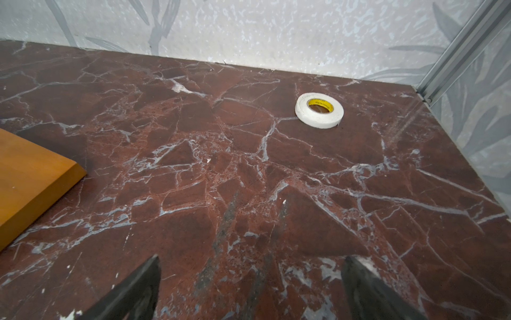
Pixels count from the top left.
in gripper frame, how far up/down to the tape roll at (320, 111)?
25 mm up
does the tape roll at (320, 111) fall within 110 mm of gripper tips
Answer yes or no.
no
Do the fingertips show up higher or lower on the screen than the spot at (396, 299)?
higher
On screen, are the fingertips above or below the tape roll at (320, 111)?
below
